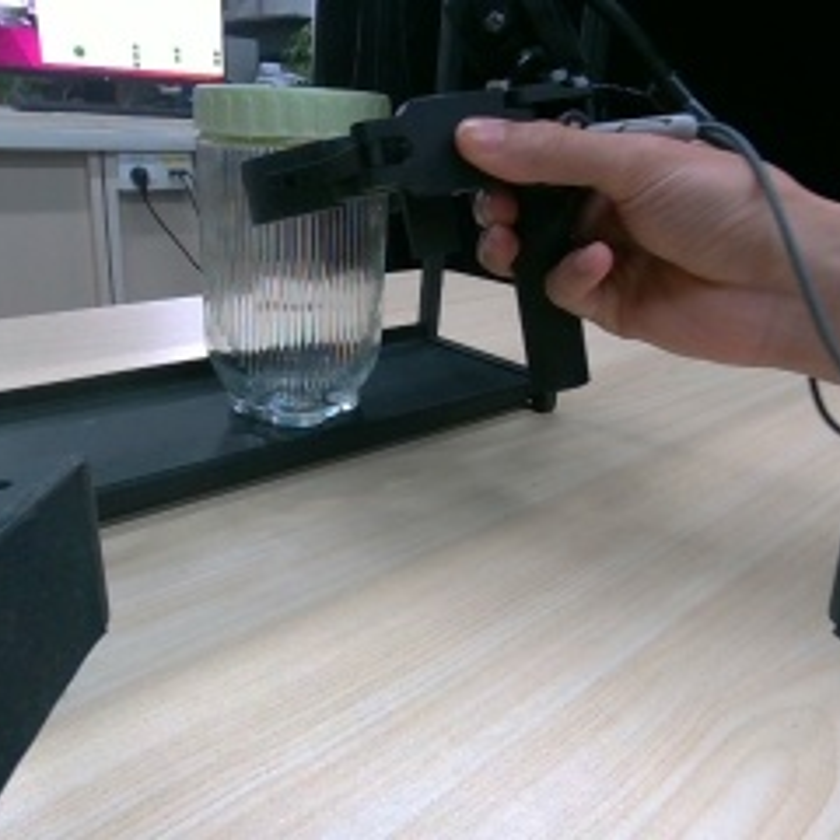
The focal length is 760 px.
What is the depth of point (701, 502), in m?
0.328
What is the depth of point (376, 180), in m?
0.246
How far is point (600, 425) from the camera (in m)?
0.406
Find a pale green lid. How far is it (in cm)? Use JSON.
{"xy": [243, 113], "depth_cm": 27.8}
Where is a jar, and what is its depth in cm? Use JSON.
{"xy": [295, 271], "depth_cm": 29.8}
